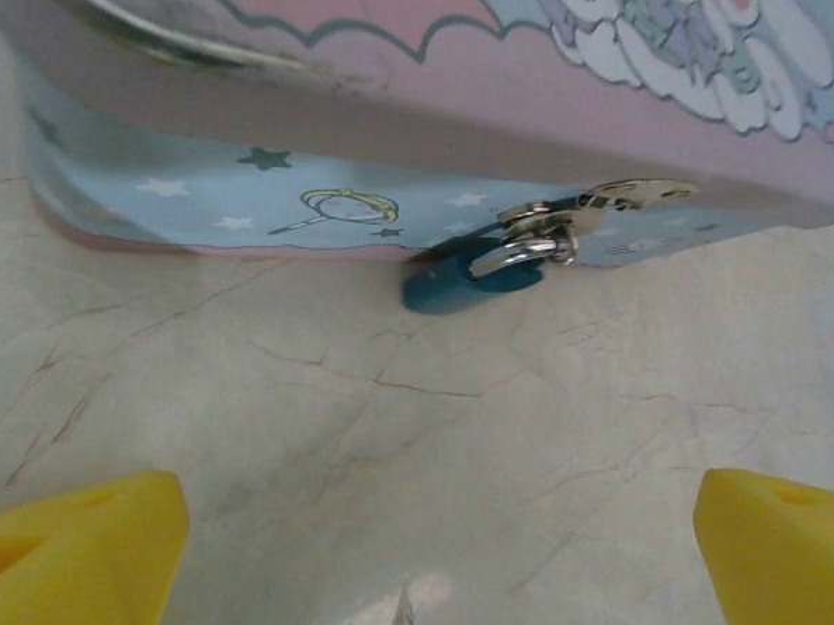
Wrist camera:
Query: With columns numbered from the right edge, is the column shift that would bring the silver hasp seen at column 598, row 207 to the centre positive or negative?
Result: Positive
Query: With pixel x growing to the right, is the x of the silver hasp seen at column 598, row 207 minus the x of the padlock seen at column 471, row 277 negative or positive?
Result: Positive
